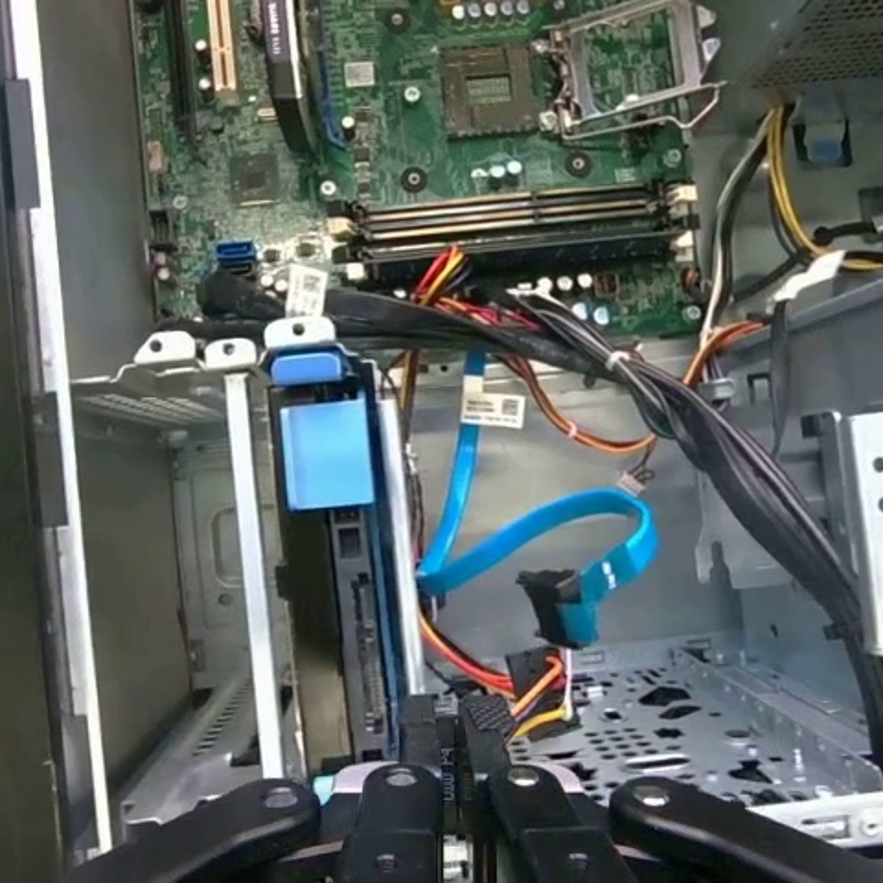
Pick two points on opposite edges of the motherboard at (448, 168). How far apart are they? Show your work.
True size: about 24.4 cm
Opposite edges: (146, 168), (687, 168)
Apparent size = 687 - 146 = 541 px
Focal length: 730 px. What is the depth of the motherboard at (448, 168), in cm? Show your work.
Depth = focal length * true size / apparent size = 730 * 24.4 / 541 = 32.9 cm
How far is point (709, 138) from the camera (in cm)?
34.2
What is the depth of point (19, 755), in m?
0.16
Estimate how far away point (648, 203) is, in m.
0.32
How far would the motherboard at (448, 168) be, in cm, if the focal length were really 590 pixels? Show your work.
Depth = focal length * true size / apparent size = 590 * 24.4 / 541 = 26.6 cm
